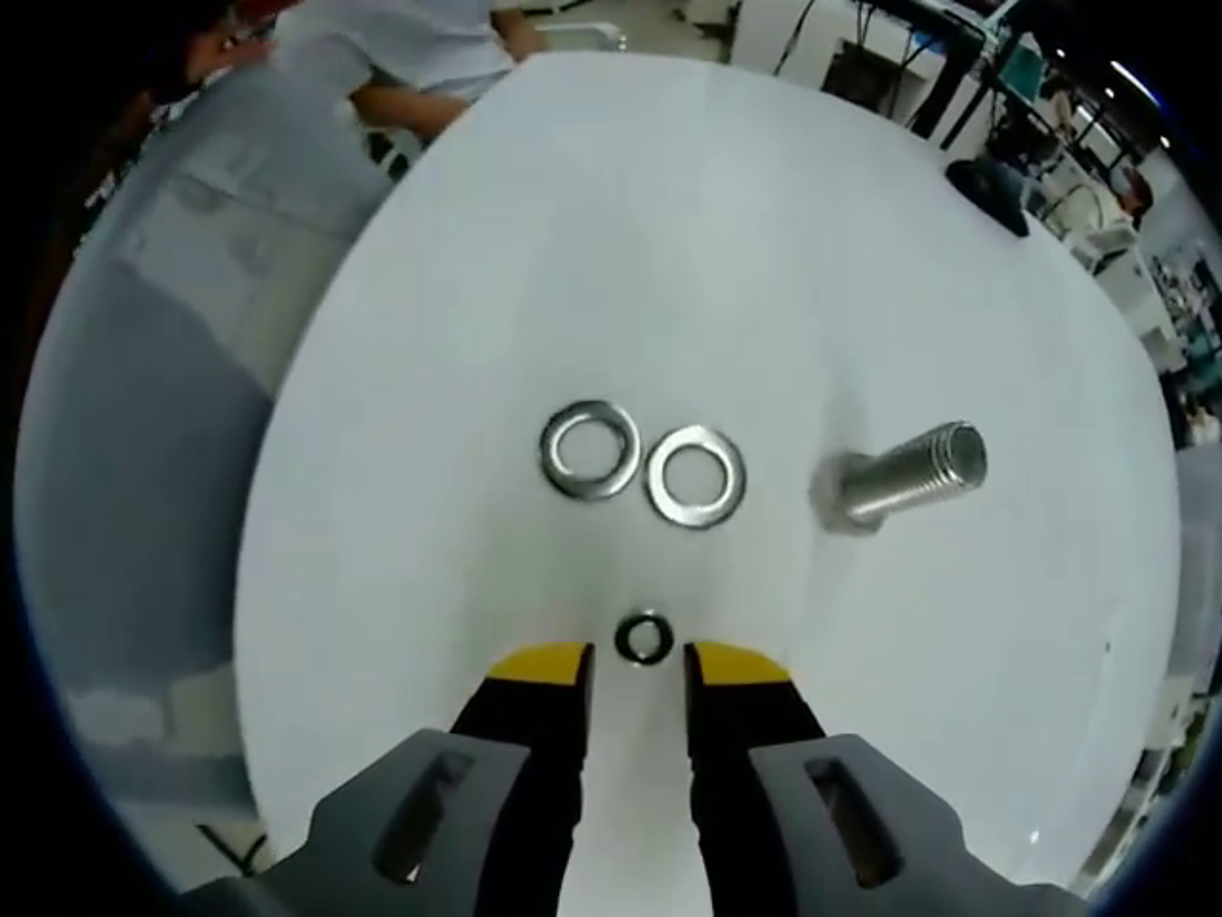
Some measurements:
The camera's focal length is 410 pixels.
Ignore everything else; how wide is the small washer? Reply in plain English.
Side to side, the width of the small washer is about 1.9 cm.
